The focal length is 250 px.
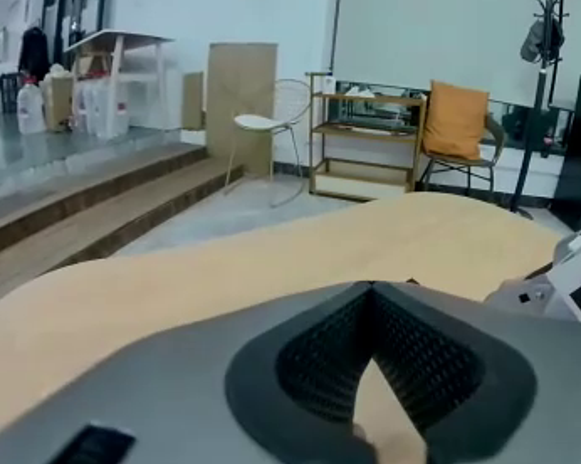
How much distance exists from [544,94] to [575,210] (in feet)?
3.01

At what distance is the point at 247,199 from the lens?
5.432 feet

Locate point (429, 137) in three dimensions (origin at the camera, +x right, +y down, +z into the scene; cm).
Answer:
(80.4, -54.0, 126.0)

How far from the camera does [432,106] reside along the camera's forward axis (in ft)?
4.08

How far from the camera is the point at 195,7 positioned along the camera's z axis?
5.382 ft

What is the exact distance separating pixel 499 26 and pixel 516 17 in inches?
6.36

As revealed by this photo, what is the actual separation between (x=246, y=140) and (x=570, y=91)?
2627 mm

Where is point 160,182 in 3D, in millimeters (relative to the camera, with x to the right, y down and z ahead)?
(-831, -274, 1603)

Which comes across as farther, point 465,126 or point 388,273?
point 465,126

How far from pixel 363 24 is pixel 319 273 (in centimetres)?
187.8

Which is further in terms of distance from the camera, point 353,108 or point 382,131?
point 353,108

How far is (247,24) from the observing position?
5.088 feet

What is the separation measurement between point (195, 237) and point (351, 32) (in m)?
1.69

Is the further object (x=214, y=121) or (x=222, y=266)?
(x=214, y=121)

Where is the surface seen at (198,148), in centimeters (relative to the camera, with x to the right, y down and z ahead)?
(-74.4, -61.7, 197.4)

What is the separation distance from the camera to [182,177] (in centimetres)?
168.3

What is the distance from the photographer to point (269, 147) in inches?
75.28

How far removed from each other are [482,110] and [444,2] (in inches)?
34.38

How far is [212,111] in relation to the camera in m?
1.98

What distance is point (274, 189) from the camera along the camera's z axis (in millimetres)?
1793

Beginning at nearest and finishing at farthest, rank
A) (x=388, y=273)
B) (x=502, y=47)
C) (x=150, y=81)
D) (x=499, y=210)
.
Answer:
(x=388, y=273), (x=499, y=210), (x=502, y=47), (x=150, y=81)

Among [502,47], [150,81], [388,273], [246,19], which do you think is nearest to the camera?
[388,273]

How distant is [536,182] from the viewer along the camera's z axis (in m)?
1.25
